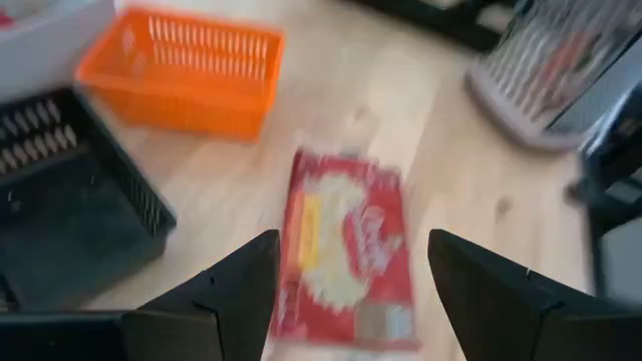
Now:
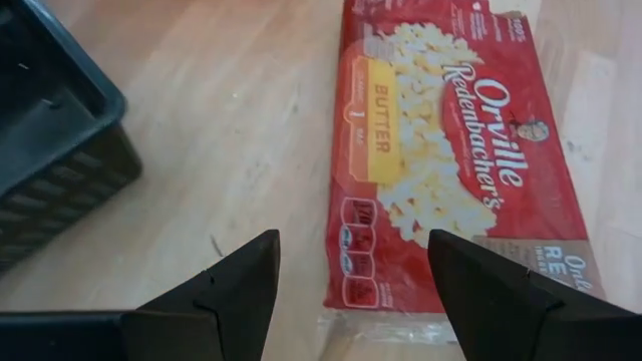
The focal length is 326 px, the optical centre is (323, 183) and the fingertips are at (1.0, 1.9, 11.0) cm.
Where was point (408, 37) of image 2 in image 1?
[329, 181]
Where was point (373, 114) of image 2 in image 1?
[304, 229]
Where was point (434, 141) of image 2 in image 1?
[337, 246]
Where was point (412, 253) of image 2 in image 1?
[320, 308]
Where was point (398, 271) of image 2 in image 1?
[310, 318]
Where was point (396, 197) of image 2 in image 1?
[314, 276]
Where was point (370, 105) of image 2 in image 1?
[303, 223]
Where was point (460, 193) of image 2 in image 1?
[350, 275]
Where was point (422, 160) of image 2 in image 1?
[329, 257]
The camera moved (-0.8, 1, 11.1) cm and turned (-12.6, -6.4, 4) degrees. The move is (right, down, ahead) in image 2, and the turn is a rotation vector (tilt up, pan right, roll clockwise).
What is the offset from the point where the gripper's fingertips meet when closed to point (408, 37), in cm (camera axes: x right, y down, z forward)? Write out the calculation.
Match in image 1: (329, 181)
Lens distortion: small
Corrected for the turn = (329, 181) rotated by (12.6, 6.4, -4) degrees = (364, 106)
Disparity in y = 106 - 37 = 69 px
Pixels from centre = 106 - 183 = -77 px
Depth = (focal length × move down - pixels from centre × move ahead) / disparity = (326 × 1 - (-77) × 11.1) / 69 = (326 - (-854.7)) / 69 = 1180.7 / 69 = 17.1 cm
Right of the camera = (x - centre x) × depth / focal length = (408 - 323) × 17.1 / 326 = 4.5 cm
Down from the camera = (y - centre y) × depth / focal length = (37 - 183) × 17.1 / 326 = -7.7 cm
Offset = (right, down, depth) - fingertips = (4.5, -7.7, 17.1) - (1.0, 1.9, 11.0) = (3.5, -9.6, 6.1) cm
Between the fingers? no
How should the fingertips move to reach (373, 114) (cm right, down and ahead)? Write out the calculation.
Match in image 1: (304, 229)
Lens distortion: small
Corrected for the turn = (304, 229) rotated by (12.6, 6.4, -4) degrees = (341, 157)
Disparity in y = 157 - 114 = 43 px
Pixels from centre = 157 - 183 = -26 px
Depth = (focal length × move down - pixels from centre × move ahead) / disparity = (326 × 1 - (-26) × 11.1) / 43 = (326 - (-288.6)) / 43 = 614.6 / 43 = 14.3 cm
Right of the camera = (x - centre x) × depth / focal length = (373 - 323) × 14.3 / 326 = 2.2 cm
Down from the camera = (y - centre y) × depth / focal length = (114 - 183) × 14.3 / 326 = -3.0 cm
Offset = (right, down, depth) - fingertips = (2.2, -3.0, 14.3) - (1.0, 1.9, 11.0) = (1.2, -4.9, 3.3) cm
Between the fingers? no
